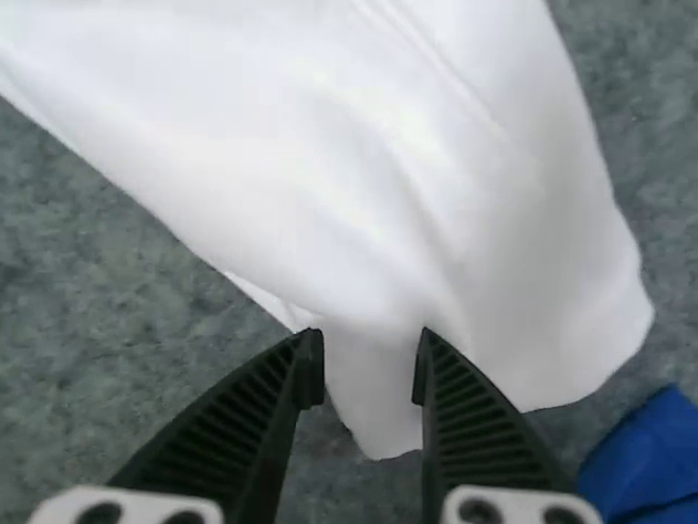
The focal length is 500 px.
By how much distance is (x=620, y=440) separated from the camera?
179mm

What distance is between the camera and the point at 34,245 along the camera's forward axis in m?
0.128

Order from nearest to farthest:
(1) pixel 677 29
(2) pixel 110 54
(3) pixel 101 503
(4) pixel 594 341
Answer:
(3) pixel 101 503
(2) pixel 110 54
(1) pixel 677 29
(4) pixel 594 341

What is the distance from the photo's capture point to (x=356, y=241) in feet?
0.461

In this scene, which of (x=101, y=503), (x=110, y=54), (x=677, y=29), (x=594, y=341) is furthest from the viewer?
(x=594, y=341)

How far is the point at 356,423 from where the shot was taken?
0.162m

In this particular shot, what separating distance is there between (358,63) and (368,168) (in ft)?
0.088

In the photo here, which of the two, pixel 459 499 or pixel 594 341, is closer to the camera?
pixel 459 499

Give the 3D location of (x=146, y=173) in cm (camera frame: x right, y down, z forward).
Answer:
(-5.1, -2.2, 12.7)

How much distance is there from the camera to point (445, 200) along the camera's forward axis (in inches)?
5.61

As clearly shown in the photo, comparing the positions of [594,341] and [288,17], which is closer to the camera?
[288,17]

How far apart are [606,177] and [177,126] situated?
126 millimetres

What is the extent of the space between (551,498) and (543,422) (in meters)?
0.114

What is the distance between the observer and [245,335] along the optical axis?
0.146 m

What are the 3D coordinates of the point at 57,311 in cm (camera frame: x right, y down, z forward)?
(-7.7, 1.3, 13.4)

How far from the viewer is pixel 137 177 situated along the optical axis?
0.127 metres

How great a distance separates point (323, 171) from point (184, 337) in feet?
0.200

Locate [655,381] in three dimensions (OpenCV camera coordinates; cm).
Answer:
(11.3, 4.4, 18.1)

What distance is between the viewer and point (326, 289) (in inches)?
5.56

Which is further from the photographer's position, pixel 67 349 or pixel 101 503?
pixel 67 349

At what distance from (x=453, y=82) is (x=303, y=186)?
49 millimetres

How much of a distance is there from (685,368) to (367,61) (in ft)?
0.524

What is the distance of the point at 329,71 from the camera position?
0.128 m
